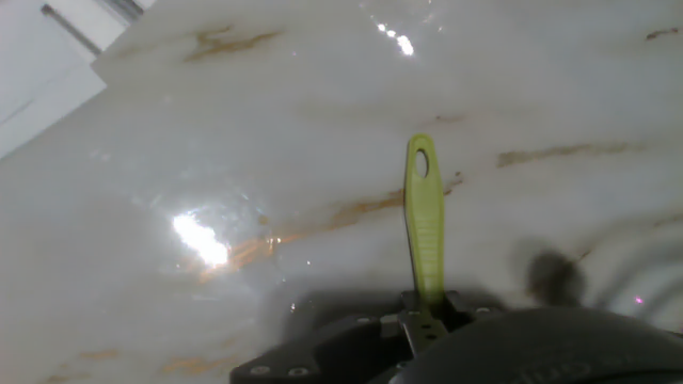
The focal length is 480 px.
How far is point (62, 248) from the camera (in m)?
0.191
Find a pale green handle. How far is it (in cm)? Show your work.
Position in the image: (423, 187)
Edges: (407, 220), (443, 220)
Span in the image = 443 - 407 = 36 px
Real span: about 1.6 cm
Depth = focal length * real span / span in the image = 480 * 1.6 / 36 = 21.3 cm
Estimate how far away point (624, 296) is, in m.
0.233
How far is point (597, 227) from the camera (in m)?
0.237
